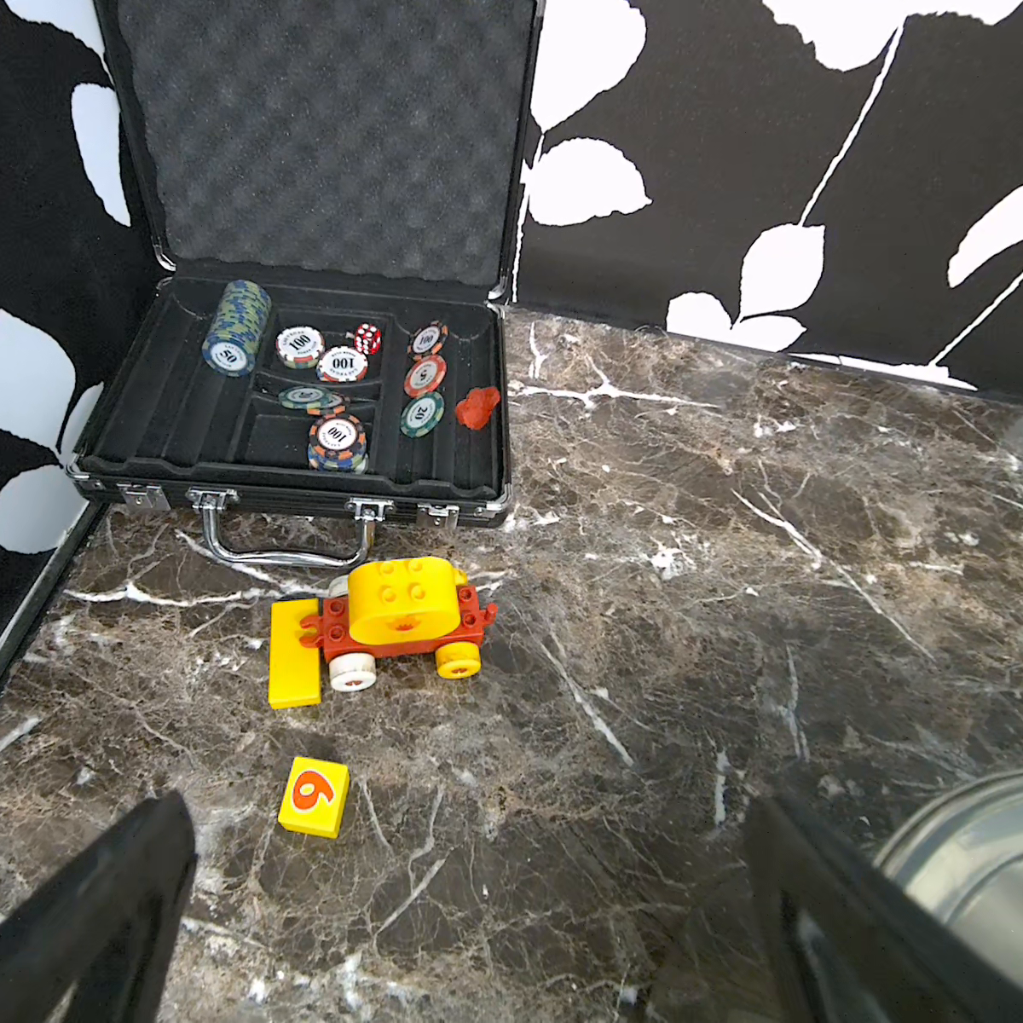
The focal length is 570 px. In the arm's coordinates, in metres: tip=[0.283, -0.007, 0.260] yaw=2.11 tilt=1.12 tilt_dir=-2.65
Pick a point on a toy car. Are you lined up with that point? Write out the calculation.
Toy car: pixel (396, 609)
Going straight down, the gripper lands at: (414, 913)
Offset right in the picture ≈ -0.018 m
Offset up in the picture ≈ 0.124 m
Picture right, in the arm's axes = (cos(yaw), sin(yaw)) = (cos(2.11), sin(2.11)) = (-0.513, 0.858)
Picture up, in the arm's axes = (-sin(yaw), cos(yaw)) = (-0.858, -0.513)
Move = offset right · picture right + offset up · picture up = -0.018 · (-0.513, 0.858) + 0.124 · (-0.858, -0.513) = (-0.097, -0.079) m
New position = tip + move = (0.283, -0.007) + (-0.097, -0.079) = (0.186, -0.086) m
Distance to move = √((-0.097)² + (-0.079)²) = 0.125 m
Lined up (within 0.02 m)? 0.125 ≥ 0.02, so no
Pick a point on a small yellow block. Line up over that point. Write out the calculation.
Small yellow block: pixel (317, 786)
Going straight down, the gripper lands at: (414, 913)
Offset right in the picture ≈ -0.052 m
Offset up in the picture ≈ 0.049 m
Picture right, in the arm's axes = (cos(yaw), sin(yaw)) = (cos(2.11), sin(2.11)) = (-0.513, 0.858)
Picture up, in the arm's axes = (-sin(yaw), cos(yaw)) = (-0.858, -0.513)
Move = offset right · picture right + offset up · picture up = -0.052 · (-0.513, 0.858) + 0.049 · (-0.858, -0.513) = (-0.015, -0.070) m
New position = tip + move = (0.283, -0.007) + (-0.015, -0.070) = (0.268, -0.077) m
Distance to move = √((-0.015)² + (-0.070)²) = 0.072 m
Lined up before the move (within 0.02 m)? 0.072 ≥ 0.02, so no
